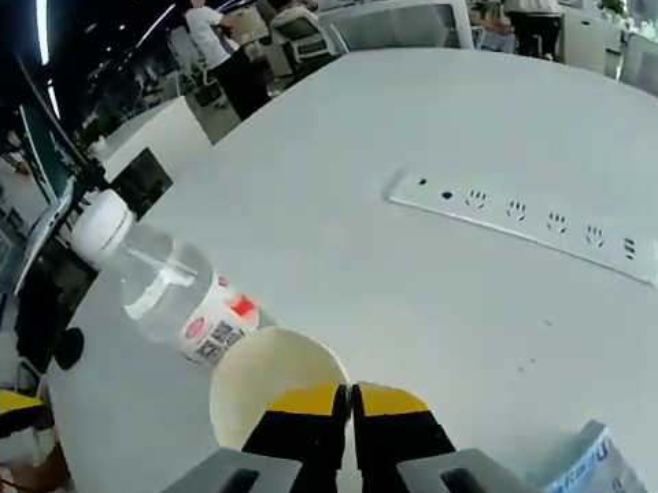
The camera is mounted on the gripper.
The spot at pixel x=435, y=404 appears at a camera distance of 17.7 cm.
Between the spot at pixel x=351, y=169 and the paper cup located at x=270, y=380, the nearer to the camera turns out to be the paper cup located at x=270, y=380.
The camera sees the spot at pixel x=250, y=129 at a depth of 59.8 cm.
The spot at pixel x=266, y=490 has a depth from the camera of 4.6 cm.
